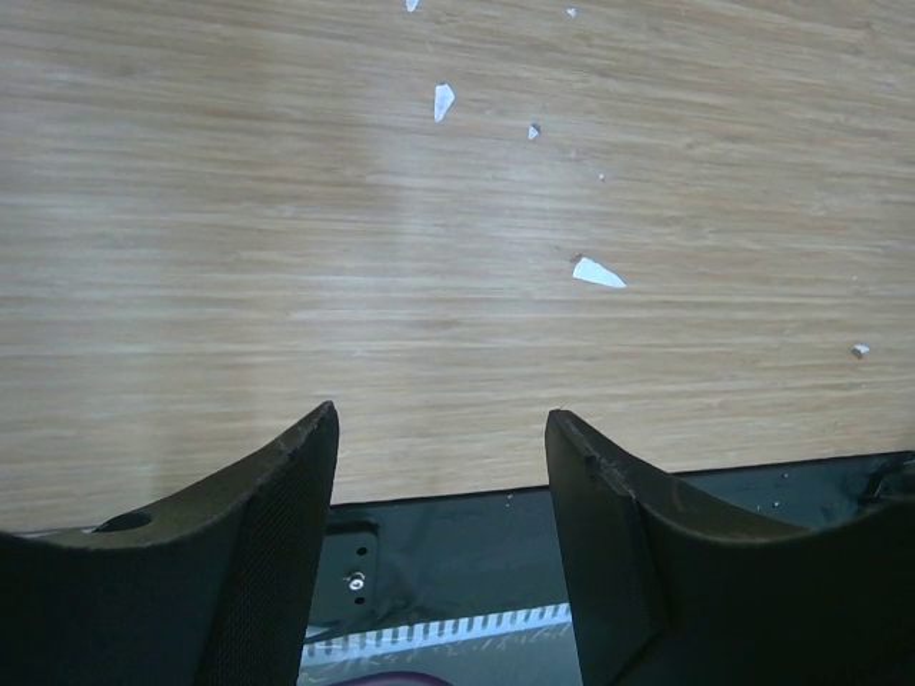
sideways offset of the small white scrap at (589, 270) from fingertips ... Right 8cm.
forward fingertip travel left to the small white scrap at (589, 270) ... 15cm.
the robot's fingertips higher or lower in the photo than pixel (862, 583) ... Higher.
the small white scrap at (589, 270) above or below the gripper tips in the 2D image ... Above.
